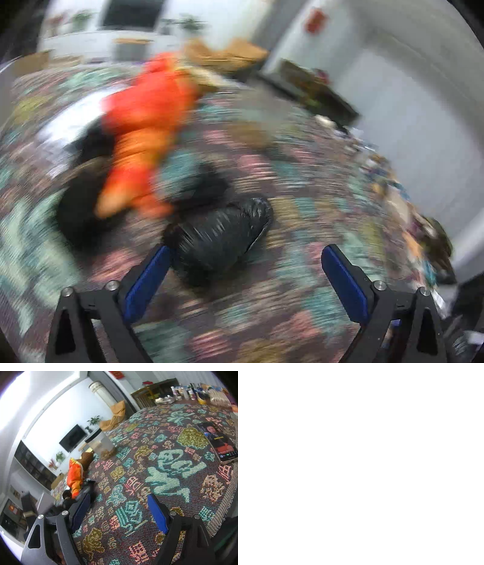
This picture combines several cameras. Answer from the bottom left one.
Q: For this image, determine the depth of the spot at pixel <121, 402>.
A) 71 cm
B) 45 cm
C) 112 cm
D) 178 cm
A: D)
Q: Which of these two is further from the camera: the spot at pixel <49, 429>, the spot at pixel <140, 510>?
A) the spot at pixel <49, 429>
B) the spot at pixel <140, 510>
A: A)
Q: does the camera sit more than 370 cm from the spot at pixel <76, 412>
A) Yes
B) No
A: B)
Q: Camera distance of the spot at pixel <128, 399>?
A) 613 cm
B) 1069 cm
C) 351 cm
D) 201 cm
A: D)
